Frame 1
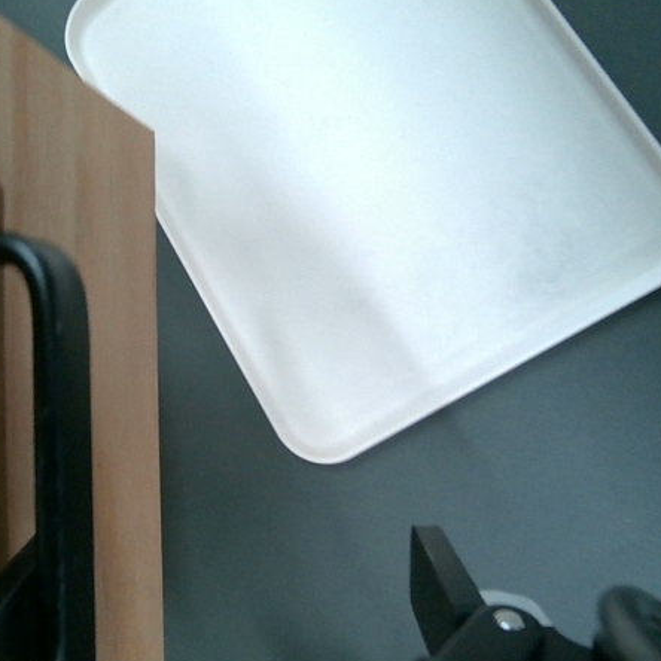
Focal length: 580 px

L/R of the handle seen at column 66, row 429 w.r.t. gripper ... left
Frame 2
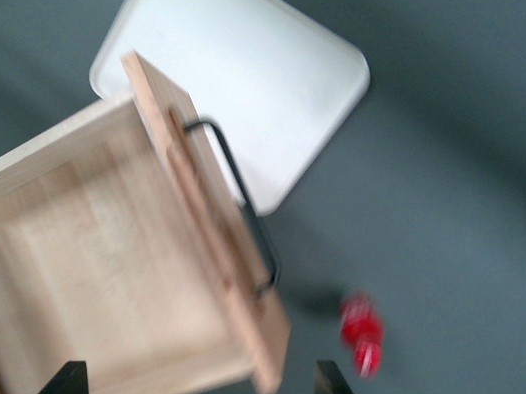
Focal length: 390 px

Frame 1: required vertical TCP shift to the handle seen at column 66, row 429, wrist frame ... up by 3.8 cm
